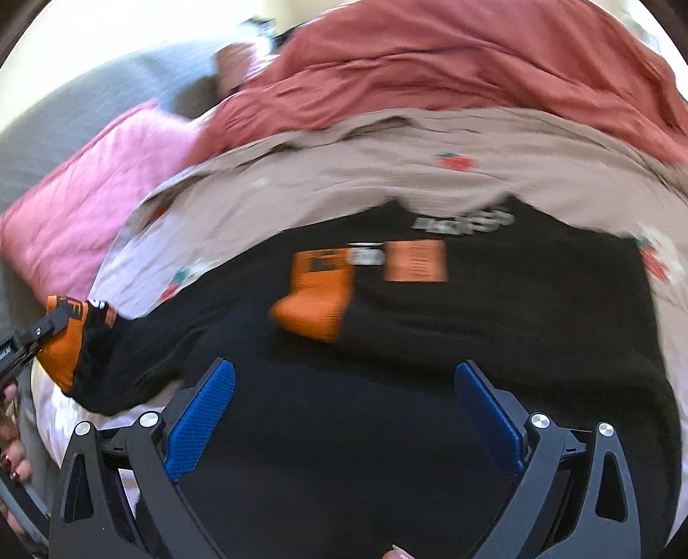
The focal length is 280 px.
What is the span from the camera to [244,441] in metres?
0.148

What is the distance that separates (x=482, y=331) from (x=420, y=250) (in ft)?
0.305

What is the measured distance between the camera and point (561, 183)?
0.255 metres

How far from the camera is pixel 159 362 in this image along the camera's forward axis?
0.222 meters

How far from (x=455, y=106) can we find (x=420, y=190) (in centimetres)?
30.4

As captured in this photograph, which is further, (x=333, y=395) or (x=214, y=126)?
(x=214, y=126)

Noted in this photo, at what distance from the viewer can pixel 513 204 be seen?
23.1 centimetres

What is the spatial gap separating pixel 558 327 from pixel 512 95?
1.629 ft

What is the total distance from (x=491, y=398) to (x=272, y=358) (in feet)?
0.504

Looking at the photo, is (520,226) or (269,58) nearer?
(520,226)

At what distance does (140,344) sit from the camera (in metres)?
0.252

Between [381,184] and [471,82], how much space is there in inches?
13.42

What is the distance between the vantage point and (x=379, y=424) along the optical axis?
146 mm

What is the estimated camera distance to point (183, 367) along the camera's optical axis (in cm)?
19.3

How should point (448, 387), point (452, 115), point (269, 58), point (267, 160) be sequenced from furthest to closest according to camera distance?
point (269, 58), point (267, 160), point (452, 115), point (448, 387)

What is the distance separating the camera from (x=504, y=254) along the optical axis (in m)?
0.207

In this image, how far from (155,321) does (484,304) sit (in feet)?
1.140

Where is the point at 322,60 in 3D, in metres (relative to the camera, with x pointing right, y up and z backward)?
(-0.047, 0.475, -0.450)

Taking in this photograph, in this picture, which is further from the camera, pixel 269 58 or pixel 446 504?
pixel 269 58

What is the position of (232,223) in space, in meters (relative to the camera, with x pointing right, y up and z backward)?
(-0.161, 0.081, -0.368)

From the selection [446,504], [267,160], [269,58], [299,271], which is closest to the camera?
[446,504]

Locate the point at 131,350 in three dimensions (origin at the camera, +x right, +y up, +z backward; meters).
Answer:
(-0.256, -0.084, -0.248)

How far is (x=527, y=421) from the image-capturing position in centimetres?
6.2
